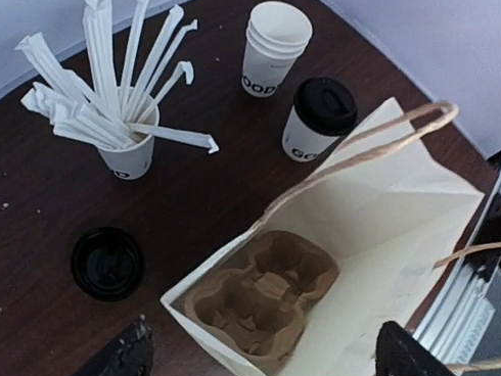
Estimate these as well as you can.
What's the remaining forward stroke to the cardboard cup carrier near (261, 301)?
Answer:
0.188 m
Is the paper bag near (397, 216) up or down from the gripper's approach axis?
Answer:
down
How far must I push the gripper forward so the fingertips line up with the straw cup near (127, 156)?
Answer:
0.275 m
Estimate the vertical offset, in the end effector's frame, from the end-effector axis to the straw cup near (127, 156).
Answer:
down by 0.058 m
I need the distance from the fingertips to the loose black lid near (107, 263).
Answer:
0.347 m
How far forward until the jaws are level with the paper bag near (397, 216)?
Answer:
0.199 m
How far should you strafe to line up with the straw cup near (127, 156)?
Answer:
left by 0.156 m
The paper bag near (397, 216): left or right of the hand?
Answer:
right
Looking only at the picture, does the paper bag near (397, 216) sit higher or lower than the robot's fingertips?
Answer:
higher
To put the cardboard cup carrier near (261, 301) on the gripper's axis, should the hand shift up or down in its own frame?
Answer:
down
